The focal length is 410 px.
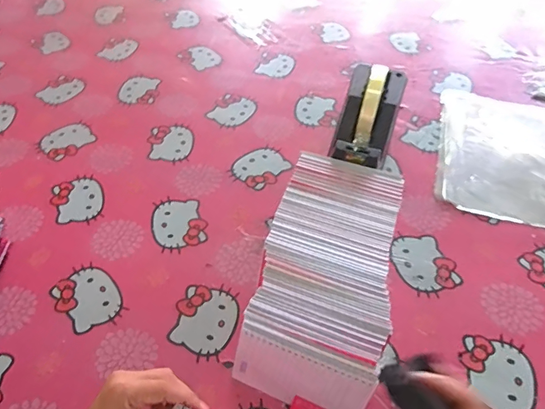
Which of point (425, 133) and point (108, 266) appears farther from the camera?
point (425, 133)

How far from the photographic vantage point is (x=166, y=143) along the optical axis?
0.650 metres

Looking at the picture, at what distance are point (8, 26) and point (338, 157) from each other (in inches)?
31.81

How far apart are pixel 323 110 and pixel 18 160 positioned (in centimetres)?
50.1

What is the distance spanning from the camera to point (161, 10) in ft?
3.019

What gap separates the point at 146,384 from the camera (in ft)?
1.131

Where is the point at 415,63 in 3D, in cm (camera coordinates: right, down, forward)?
(26.8, -26.6, 80.0)

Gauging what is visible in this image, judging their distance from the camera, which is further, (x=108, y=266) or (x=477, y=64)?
(x=477, y=64)

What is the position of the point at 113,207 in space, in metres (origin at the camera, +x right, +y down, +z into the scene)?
(-0.226, 0.005, 0.567)

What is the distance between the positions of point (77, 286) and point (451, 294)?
45.5cm

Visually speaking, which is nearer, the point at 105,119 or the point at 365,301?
the point at 365,301

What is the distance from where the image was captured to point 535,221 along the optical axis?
22.83 inches

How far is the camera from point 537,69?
80.2 centimetres

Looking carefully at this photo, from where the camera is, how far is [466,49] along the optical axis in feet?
2.741

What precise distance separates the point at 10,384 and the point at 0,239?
0.174 meters

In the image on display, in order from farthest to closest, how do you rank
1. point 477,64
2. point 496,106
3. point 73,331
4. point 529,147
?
1. point 477,64
2. point 496,106
3. point 529,147
4. point 73,331

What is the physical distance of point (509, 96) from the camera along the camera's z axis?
749 millimetres

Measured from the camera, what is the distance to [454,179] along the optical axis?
62.1 cm

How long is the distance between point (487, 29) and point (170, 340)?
2.870ft

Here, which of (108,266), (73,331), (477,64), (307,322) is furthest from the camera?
(477,64)

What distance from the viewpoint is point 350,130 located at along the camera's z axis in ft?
1.870

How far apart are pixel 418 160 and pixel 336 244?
262 millimetres

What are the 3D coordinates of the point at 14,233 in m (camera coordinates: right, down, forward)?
(-0.350, 0.039, 0.530)
